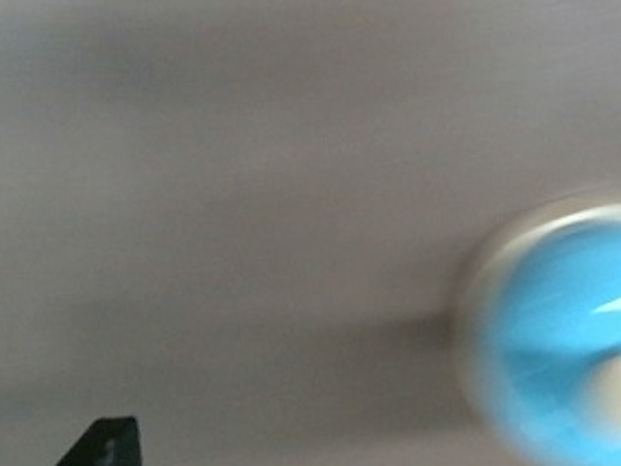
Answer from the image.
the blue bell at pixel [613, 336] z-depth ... 6.7 inches
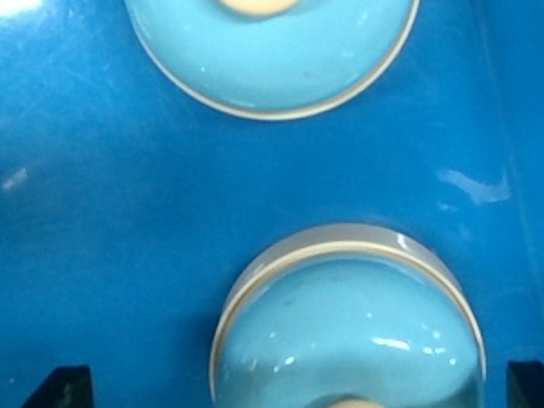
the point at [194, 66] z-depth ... 5.3 inches
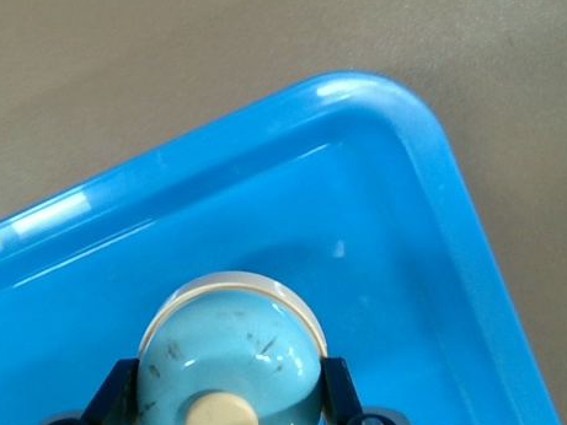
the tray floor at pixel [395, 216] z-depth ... 7.5 inches
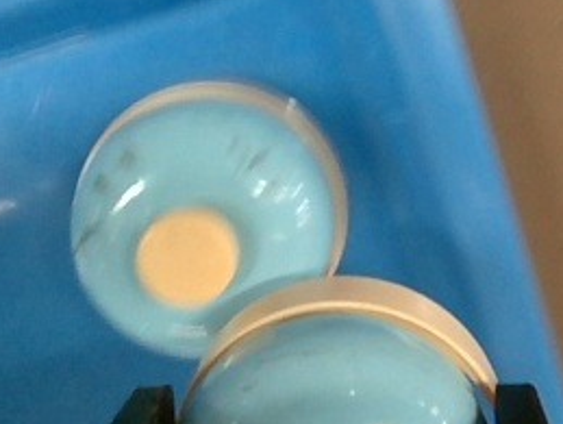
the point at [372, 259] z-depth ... 8.5 inches
